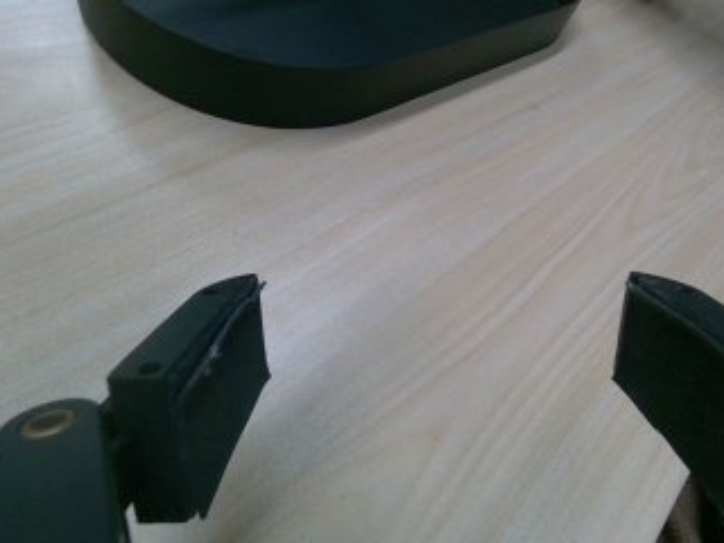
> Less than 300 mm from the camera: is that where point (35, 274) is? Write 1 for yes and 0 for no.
1
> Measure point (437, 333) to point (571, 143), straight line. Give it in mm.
141
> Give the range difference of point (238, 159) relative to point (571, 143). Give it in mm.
-60
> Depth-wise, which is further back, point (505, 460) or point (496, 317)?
point (496, 317)
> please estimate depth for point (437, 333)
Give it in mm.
164
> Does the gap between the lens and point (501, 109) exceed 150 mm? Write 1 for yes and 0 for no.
1
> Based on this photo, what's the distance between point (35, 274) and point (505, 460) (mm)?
146
